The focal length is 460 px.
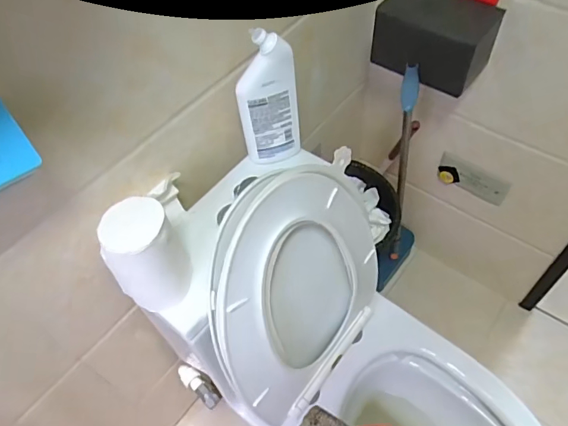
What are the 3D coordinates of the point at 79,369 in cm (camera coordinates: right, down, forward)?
(-34.8, 26.6, 78.7)

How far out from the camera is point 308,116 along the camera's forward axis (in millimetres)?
980

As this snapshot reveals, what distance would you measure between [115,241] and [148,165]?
166 mm

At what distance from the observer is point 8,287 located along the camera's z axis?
57.4cm

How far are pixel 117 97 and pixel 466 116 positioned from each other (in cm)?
79.7

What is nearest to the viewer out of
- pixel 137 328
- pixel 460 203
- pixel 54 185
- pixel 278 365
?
pixel 54 185

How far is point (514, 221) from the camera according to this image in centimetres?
116.9

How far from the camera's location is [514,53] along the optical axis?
0.908 meters

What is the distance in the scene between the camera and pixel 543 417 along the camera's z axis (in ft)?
3.815

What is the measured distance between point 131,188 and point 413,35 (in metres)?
0.562

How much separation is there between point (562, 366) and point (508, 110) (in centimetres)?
75.7

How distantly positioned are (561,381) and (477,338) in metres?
0.227

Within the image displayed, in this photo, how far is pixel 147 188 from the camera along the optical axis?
69.4 centimetres

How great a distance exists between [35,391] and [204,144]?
0.468 meters

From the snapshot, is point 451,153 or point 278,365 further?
point 451,153

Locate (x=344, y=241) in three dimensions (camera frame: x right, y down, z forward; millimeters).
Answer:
(101, 47, 773)

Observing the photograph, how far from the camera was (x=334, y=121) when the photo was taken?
1.110 meters

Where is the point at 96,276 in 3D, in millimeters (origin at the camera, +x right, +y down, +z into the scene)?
(-284, 97, 701)

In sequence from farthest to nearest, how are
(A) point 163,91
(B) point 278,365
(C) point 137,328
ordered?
(C) point 137,328 → (B) point 278,365 → (A) point 163,91

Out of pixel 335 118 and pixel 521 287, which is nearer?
pixel 335 118

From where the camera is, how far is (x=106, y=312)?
0.766 m

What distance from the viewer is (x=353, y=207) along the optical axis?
759 millimetres

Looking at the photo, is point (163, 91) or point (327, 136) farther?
point (327, 136)
